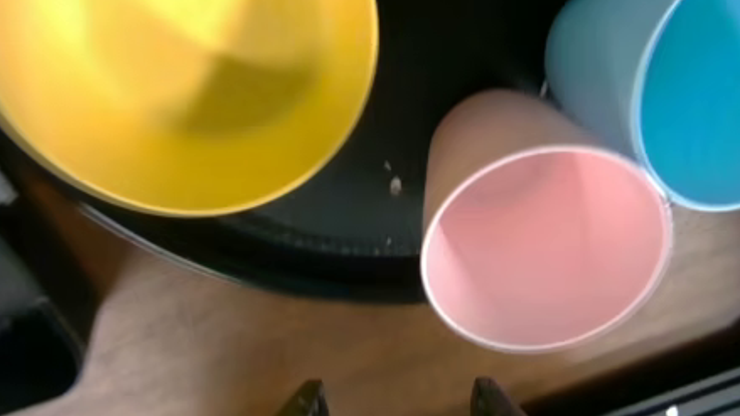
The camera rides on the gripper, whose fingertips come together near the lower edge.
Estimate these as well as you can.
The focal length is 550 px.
Input: Determine if the end effector, advanced 28 cm along its pointing direction, would still be short of the blue cup located at (715, 51).
Output: No.
Input: How far in front of the tool tip does the pink cup located at (546, 246) sit along the gripper's axis, ignoring sideways offset? No need to be exact.
Output: 11 cm.
Input: Which horizontal and vertical shift centers the end effector on the blue cup located at (715, 51)? No need to be exact.
Output: Right: 11 cm / up: 4 cm.
Input: How far away along the pointing direction is the round black tray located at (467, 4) from the gripper fingertips? No need to be exact.
Output: 16 cm.
Input: What's the planar correction from the current tool axis to the round black tray? No need to be exact.
Output: Right: 3 cm / up: 5 cm.
Input: Which side would I find the pink cup located at (546, 246) on relative to my fingers, left or right?
Output: Right.
